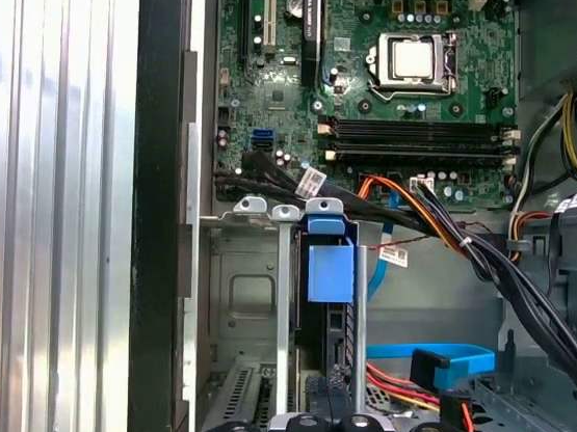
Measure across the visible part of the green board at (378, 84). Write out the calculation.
Real span ≈ 24.3 cm
Edges: (218, 84), (514, 84)
Apparent span = 514 − 218 = 296 px
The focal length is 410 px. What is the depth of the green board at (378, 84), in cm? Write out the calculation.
Distance from the camera = focal length × real span ÷ apparent span = 410 × 24.3 ÷ 296 = 33.7 cm
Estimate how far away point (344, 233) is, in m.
0.188
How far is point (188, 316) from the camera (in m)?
0.178
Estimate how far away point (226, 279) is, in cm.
34.2
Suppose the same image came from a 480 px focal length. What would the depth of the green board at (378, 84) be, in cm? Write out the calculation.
Distance from the camera = focal length × real span ÷ apparent span = 480 × 24.3 ÷ 296 = 39.4 cm
